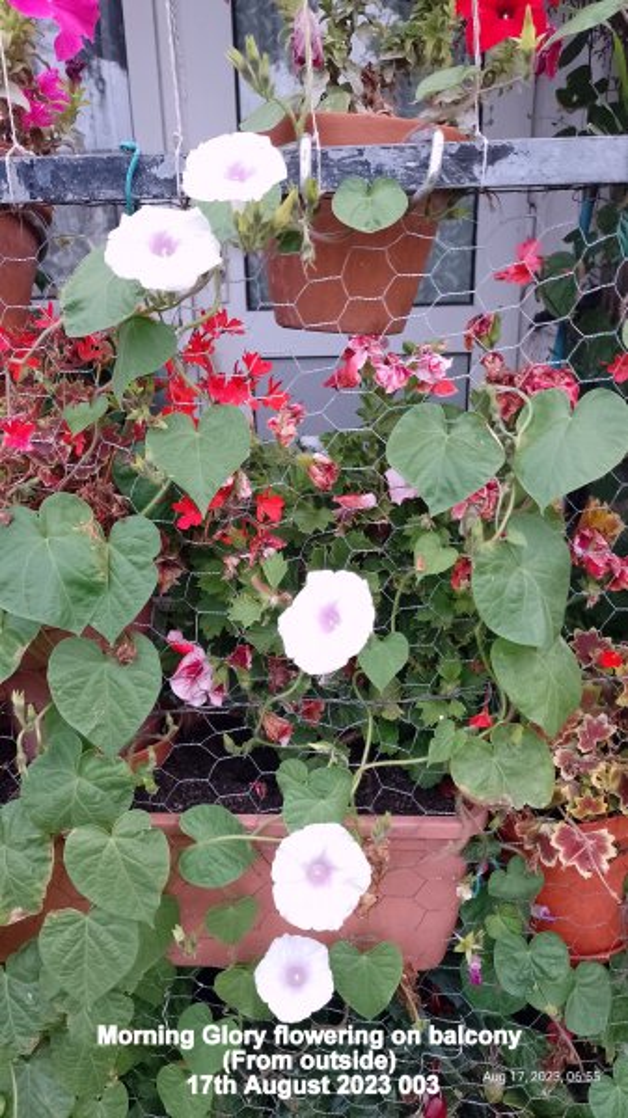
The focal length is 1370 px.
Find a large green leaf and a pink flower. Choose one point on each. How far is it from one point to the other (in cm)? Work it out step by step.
Large green leaf: pixel (524, 582), depth ≈ 117.9 cm
Pink flower: pixel (194, 673), depth ≈ 131.7 cm
Difference in the image plane ≈ 30.9 cm
Depth difference = 131.7 − 117.9 = 13.8 cm
Straight-line distance = √(difference in the image plane² + depth difference²) = √(30.9² + 13.8²) = 33.8 cm
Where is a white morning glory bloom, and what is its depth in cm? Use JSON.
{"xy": [163, 248], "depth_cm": 111.4}
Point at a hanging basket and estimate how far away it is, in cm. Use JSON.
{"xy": [351, 254], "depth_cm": 122.7}
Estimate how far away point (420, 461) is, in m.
1.156
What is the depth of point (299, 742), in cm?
137.3
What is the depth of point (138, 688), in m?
1.200
